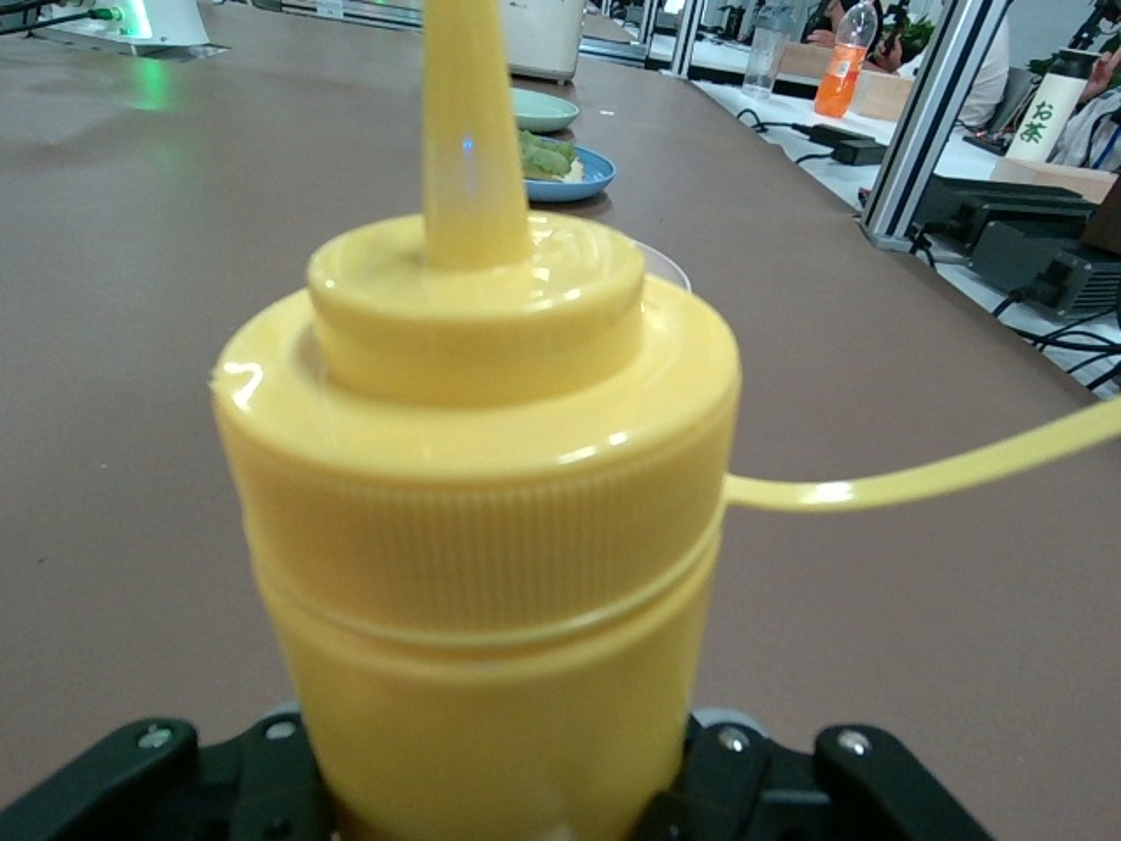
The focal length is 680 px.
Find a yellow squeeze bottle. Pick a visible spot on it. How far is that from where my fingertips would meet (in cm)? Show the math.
Where the fingertips would meet: pixel (520, 670), depth ≈ 16.4 cm
Yellow squeeze bottle: pixel (477, 428), depth ≈ 6.3 cm
Forward = object depth − fingertip depth = 6.3 − 16.4 = -10.1 cm
Right of the fingertips ≈ 0.3 cm
Down from the fingertips ≈ -5.9 cm
Distance = √(forward² + right² + down²) = √((-10.1)² + 0.3² + (-5.9)²) = 11.7 cm
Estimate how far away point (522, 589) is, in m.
0.066
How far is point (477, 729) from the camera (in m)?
0.073
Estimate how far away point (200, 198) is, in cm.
55.9
